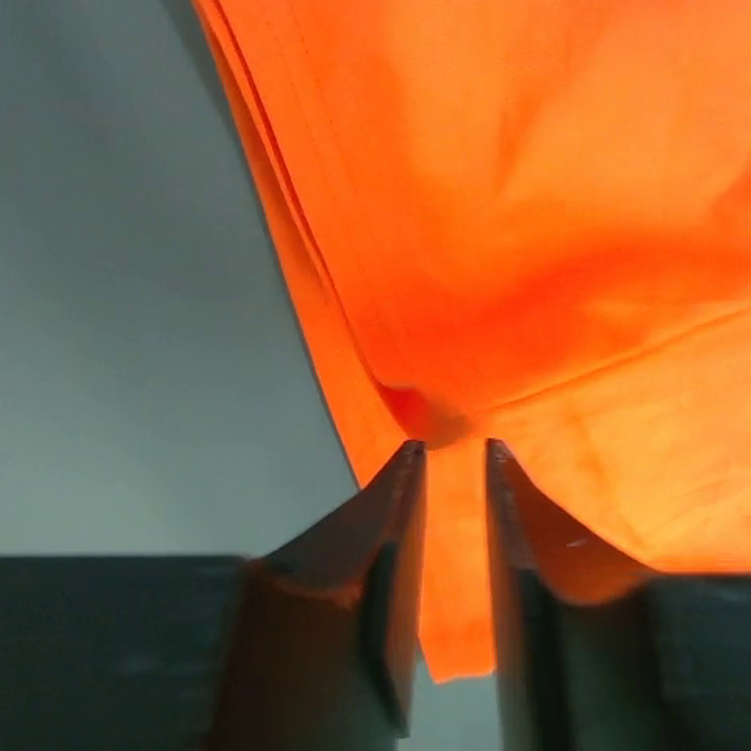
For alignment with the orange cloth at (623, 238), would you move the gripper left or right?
Right.
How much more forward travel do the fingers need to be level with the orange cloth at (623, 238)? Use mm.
85 millimeters.
